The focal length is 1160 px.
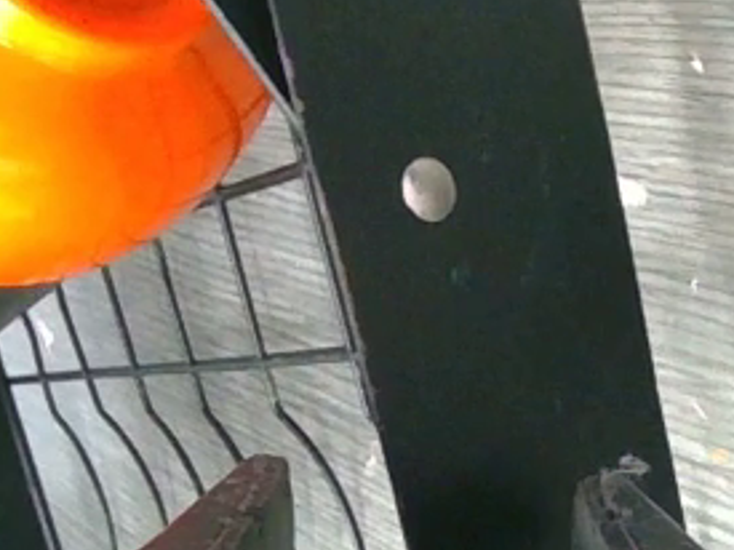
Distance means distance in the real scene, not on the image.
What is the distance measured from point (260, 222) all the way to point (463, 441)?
15.1cm

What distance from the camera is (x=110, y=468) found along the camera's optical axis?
40.3cm

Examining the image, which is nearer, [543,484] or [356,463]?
[543,484]

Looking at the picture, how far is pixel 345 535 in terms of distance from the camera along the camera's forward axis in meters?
0.288

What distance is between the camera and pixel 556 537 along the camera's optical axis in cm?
14.6

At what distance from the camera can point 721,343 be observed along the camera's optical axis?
0.589 feet

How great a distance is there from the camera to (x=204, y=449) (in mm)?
340

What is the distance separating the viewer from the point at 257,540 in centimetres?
11.8

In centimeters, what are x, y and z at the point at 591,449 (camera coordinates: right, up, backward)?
(2.9, -2.3, -14.8)

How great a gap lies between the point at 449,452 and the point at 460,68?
0.046 meters

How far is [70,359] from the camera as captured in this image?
0.405 meters

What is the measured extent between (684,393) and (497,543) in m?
0.060

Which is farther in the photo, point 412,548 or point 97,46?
point 97,46

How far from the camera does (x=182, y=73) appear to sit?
0.175 m

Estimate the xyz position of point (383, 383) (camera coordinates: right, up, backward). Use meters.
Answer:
(0.002, -0.013, -0.137)

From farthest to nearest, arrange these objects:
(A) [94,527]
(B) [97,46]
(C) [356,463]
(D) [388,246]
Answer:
(A) [94,527], (C) [356,463], (B) [97,46], (D) [388,246]

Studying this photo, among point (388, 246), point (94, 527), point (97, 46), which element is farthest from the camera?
point (94, 527)

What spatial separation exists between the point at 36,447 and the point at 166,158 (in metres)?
0.305

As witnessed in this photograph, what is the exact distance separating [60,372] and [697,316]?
0.285 meters

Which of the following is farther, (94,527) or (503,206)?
(94,527)

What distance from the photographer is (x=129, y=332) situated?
362 mm

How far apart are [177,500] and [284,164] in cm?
14.1

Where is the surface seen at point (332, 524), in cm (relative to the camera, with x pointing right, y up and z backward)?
(-0.8, -6.4, -29.1)
